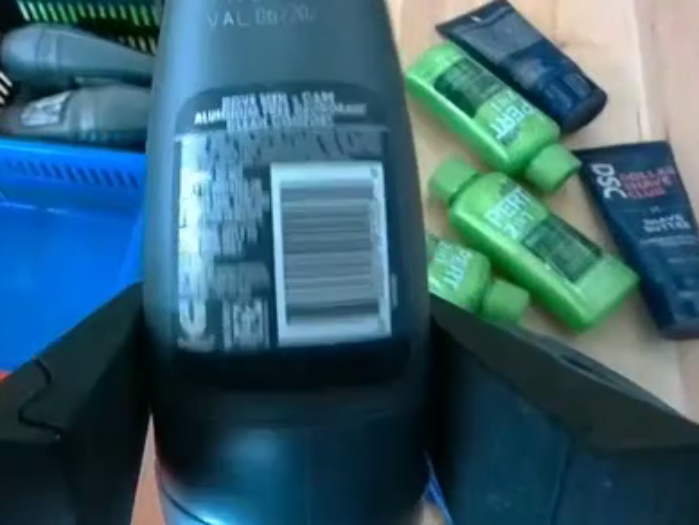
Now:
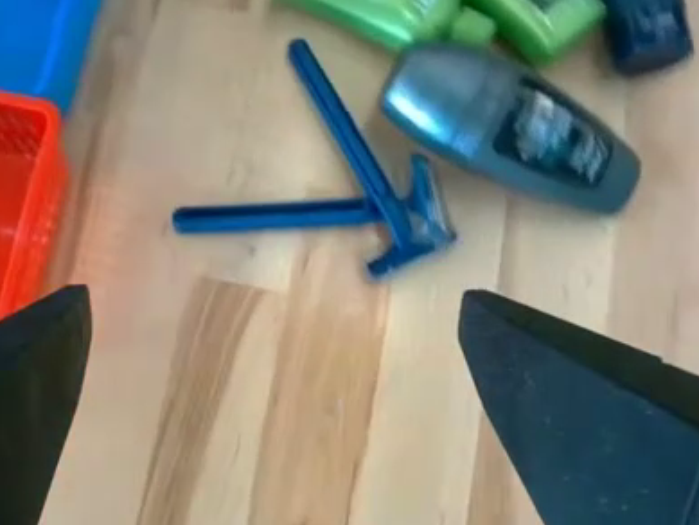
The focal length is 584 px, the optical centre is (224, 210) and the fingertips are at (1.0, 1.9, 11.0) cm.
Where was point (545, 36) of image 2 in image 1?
[579, 306]
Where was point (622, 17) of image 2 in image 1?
[656, 282]
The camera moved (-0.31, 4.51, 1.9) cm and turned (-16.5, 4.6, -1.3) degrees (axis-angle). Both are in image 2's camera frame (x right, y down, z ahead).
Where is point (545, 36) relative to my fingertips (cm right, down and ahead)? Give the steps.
Match in image 1: (579, 306)
Lens distortion: small
Without the rotation = (579, 306) rotated by (16.5, -4.6, 1.3) degrees = (515, 143)
Disparity in y = 143 - 36 = 107 px
Pixels from centre = 143 - 210 = -67 px
Depth = (focal length * move down - pixels from centre * move ahead) / disparity = (584 * 4.51 - (-67) * 1.9) / 107 = (2633.84 - (-127.3)) / 107 = 2761.14 / 107 = 25.8 cm
Right of the camera = (x - centre x) * depth / focal length = (545 - 224) * 25.8 / 584 = 14.2 cm
Down from the camera = (y - centre y) * depth / focal length = (36 - 210) * 25.8 / 584 = -7.7 cm
Offset = (right, down, depth) - fingertips = (14.2, -7.7, 25.8) - (1.0, 1.9, 11.0) = (13.2, -9.6, 14.8) cm
Between the fingers? no
